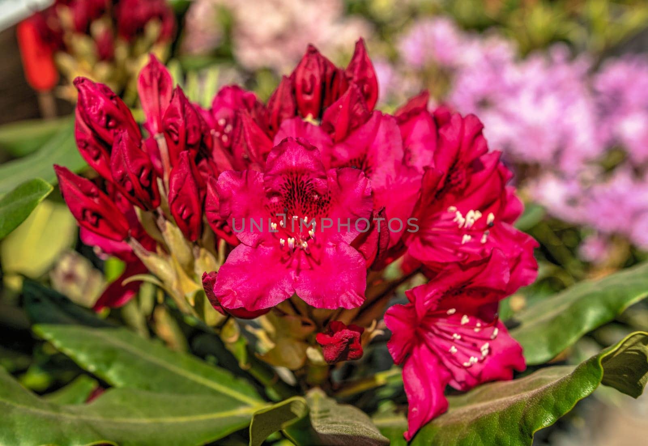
Q: I'd like to know the width of the red flower bud seen at [100, 124].
A: 1.8 cm
Q: I need to know which is nearer the camera, the flower cluster seen at [312, 217] or the glossy green leaf seen at [144, 364].
A: the flower cluster
Q: Report the depth value at the red flower bud seen at [100, 124].
A: 25.3 cm
Q: Please report the distance between the lens and the red rhododendron flower seen at [452, 336].
A: 27.5 cm
